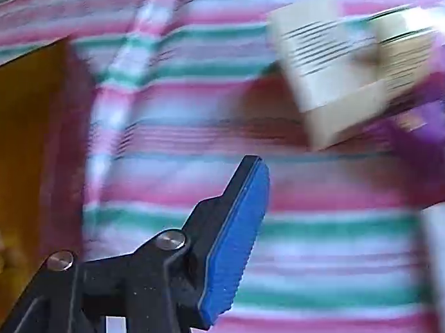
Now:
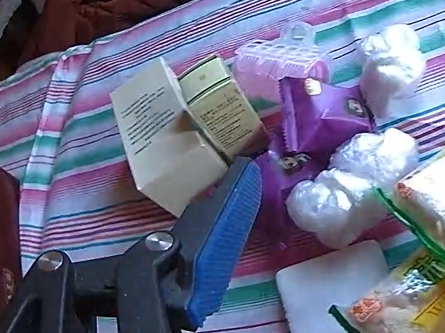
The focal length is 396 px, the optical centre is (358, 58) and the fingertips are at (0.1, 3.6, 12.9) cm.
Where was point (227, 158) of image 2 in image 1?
[382, 102]
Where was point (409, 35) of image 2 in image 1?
out of view
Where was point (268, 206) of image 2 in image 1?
[426, 149]
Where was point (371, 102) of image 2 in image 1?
out of view
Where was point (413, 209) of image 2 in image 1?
out of view
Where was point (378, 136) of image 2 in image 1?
out of view
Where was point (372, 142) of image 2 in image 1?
out of view
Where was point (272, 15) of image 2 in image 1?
out of view
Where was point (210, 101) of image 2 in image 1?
[406, 45]
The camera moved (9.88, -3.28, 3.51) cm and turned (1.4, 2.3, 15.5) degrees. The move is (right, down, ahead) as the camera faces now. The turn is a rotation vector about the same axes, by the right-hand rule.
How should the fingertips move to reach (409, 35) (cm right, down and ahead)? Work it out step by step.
In image 1: out of view, so can't triangulate
Depth ≈ 25.3 cm
Right of the camera = (x - centre x) · depth / focal length = (409 - 358) · 25.3 / 396 = 3.3 cm
Down from the camera = (y - centre y) · depth / focal length = (35 - 58) · 25.3 / 396 = -1.5 cm
From the fingertips = (right, down, depth) - fingertips = (3.3, -1.5, 25.3) - (0.1, 3.6, 12.9) = (3.2, -5.1, 12.4) cm
If I closed now, would that point be between the fingertips? no
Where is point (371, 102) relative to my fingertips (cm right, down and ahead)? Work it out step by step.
In image 1: out of view, so can't triangulate
Depth ≈ 24.3 cm
Right of the camera = (x - centre x) · depth / focal length = (371 - 358) · 24.3 / 396 = 0.8 cm
Down from the camera = (y - centre y) · depth / focal length = (102 - 58) · 24.3 / 396 = 2.7 cm
From the fingertips = (right, down, depth) - fingertips = (0.8, 2.7, 24.3) - (0.1, 3.6, 12.9) = (0.7, -0.9, 11.4) cm
If I closed now, would that point be between the fingertips? no
